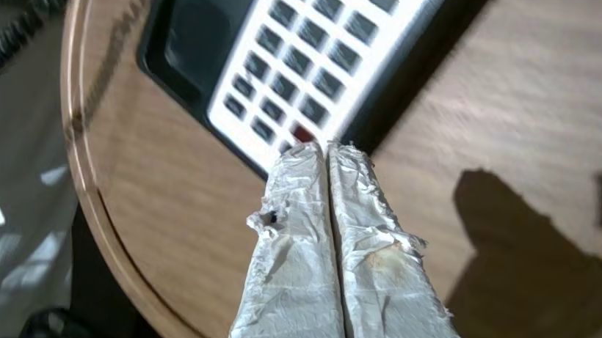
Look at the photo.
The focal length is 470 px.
Checking: how far is the keys at pixel <310, 37> from my camera right now?
1: 220 millimeters 2: 130 millimeters 3: 77 millimeters
1
Which is the more faraway one, the surface at <542, 45> or the surface at <40, 283>?
1: the surface at <542, 45> 2: the surface at <40, 283>
2
How do the surface at <134, 171> and the surface at <428, 201> compare, which is closer to the camera?
1: the surface at <428, 201> 2: the surface at <134, 171>
1
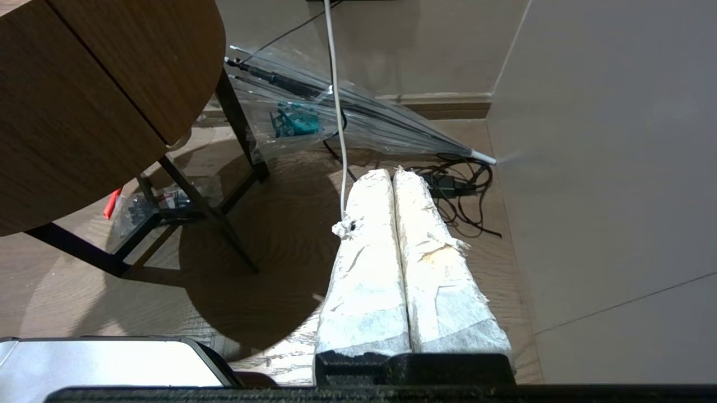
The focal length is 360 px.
Checking: how far is the folded umbrella at pixel <358, 117> from my camera right now?
1: 431 millimeters 2: 787 millimeters
2
Which is the more faraway one, the surface at <573, 247> or the surface at <160, 48>?
1: the surface at <573, 247> 2: the surface at <160, 48>
1
How do the surface at <247, 52> and the surface at <671, 272> compare, which is closer to the camera?
1: the surface at <671, 272> 2: the surface at <247, 52>
1
